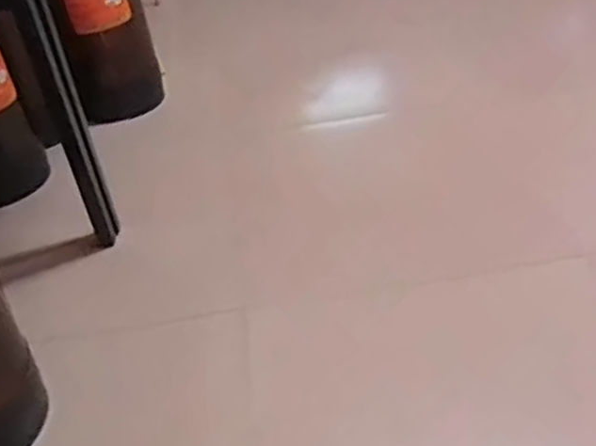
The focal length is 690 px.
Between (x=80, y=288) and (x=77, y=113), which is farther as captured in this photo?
(x=80, y=288)

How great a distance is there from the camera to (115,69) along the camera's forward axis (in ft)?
5.47

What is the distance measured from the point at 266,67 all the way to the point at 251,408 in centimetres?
187.9

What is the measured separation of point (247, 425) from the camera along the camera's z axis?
1.22 meters

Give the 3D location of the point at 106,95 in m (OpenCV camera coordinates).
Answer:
(-0.470, -0.313, 1.690)

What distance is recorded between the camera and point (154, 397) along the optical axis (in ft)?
3.81

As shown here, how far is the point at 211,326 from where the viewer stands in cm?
118.5

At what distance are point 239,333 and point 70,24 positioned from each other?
852 millimetres

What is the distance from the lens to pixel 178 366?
46.31 inches

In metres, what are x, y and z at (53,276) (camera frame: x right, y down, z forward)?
(-0.465, 0.101, 1.325)

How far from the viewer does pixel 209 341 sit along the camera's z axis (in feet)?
3.90

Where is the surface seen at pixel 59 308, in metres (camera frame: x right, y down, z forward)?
(-0.441, 0.157, 1.293)

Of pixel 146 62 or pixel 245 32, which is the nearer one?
pixel 146 62

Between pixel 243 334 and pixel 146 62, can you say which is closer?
pixel 243 334

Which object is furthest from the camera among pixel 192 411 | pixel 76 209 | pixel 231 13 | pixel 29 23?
pixel 231 13

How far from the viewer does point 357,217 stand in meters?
1.44

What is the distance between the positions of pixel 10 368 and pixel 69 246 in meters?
0.41

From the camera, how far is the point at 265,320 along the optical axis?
3.988 feet

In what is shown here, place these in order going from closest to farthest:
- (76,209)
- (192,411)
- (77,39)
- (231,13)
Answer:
(192,411) < (76,209) < (77,39) < (231,13)

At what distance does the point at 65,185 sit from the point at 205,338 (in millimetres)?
396

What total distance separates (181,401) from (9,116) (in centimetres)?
72.4

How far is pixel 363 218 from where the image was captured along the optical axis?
1457mm

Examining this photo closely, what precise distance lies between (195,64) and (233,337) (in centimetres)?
170.4
